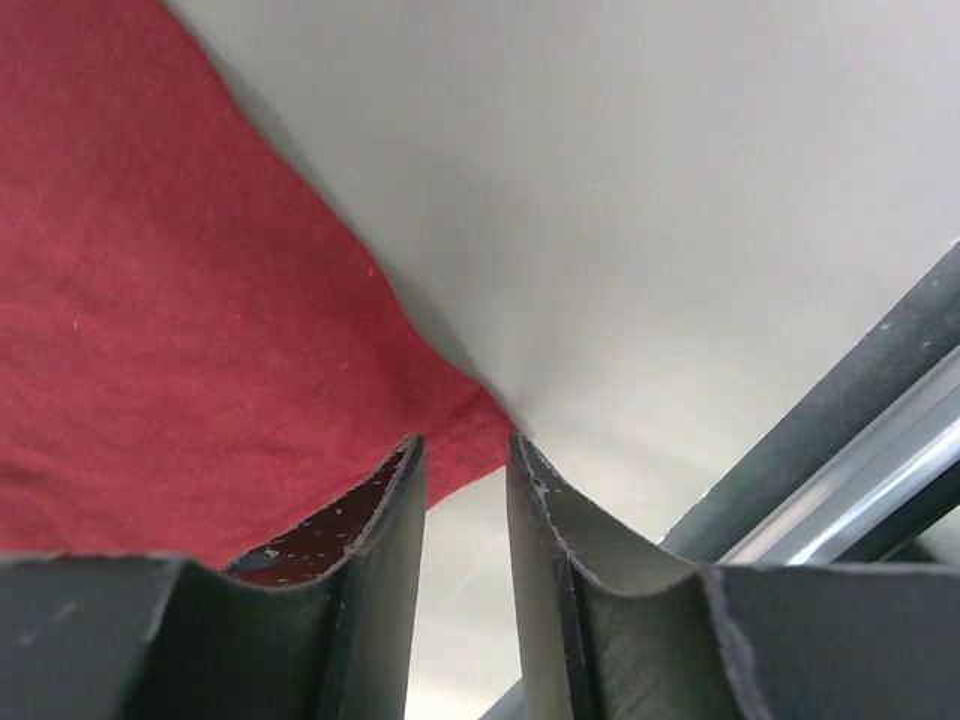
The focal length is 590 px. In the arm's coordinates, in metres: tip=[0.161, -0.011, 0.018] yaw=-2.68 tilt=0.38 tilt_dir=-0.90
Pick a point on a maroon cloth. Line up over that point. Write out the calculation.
Maroon cloth: at (215, 359)
Spot straight below the gripper: (469, 416)
Offset right in the image ~ -0.067 m
Offset up in the image ~ 0.016 m
Image right, in the arm's axes = (cos(yaw), sin(yaw)) = (cos(-2.68), sin(-2.68)) = (-0.895, -0.445)
Image up, in the arm's axes = (-sin(yaw), cos(yaw)) = (0.445, -0.895)
Move = offset right * image right + offset up * image up = -0.067 * (-0.895, -0.445) + 0.016 * (0.445, -0.895) = (0.067, 0.015) m
Target = tip + move = (0.161, -0.011) + (0.067, 0.015) = (0.228, 0.004) m
Distance to move = sqrt(0.067**2 + 0.015**2) = 0.069 m
Lined up to begin with (within 0.02 m)? 0.069 >= 0.02, so no
